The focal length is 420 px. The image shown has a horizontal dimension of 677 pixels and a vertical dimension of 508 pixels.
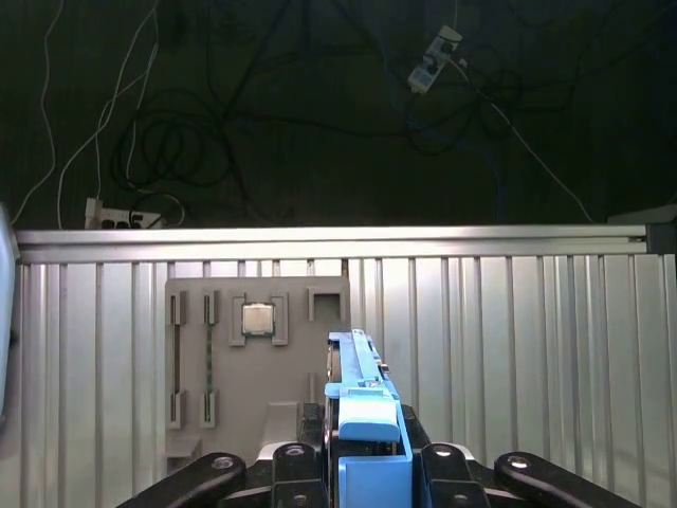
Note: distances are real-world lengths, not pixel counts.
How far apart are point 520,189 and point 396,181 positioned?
411 mm

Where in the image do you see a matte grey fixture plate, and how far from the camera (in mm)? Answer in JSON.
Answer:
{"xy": [285, 369], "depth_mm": 468}

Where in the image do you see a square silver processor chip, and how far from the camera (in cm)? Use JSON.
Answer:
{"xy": [259, 318], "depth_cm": 45.8}

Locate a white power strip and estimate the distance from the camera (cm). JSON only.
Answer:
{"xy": [437, 57], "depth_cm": 133.4}

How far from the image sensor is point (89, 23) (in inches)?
50.48

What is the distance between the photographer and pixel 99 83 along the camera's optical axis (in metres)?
1.277

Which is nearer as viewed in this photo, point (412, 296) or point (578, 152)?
point (412, 296)

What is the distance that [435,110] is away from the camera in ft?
4.379

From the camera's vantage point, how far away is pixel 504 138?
1350 millimetres

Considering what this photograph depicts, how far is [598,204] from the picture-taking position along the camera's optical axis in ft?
4.482

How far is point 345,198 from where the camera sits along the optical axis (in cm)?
130.7

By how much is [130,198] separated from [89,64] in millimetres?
438

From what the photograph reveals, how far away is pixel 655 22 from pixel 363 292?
5.271 feet

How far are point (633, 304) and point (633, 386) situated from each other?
0.100 m

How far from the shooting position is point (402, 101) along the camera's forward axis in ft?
4.355

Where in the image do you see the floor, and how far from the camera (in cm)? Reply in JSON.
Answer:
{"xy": [317, 127], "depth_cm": 130.8}

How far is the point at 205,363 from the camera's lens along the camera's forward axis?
462mm

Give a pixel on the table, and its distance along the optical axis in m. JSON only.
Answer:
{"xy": [509, 350], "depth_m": 0.496}

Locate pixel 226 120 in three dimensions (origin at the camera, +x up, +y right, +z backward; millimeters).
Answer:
(432, -346, -1291)

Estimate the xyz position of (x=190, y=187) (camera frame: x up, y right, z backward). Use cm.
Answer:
(22.0, -45.4, -128.3)

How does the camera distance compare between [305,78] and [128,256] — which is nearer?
[128,256]
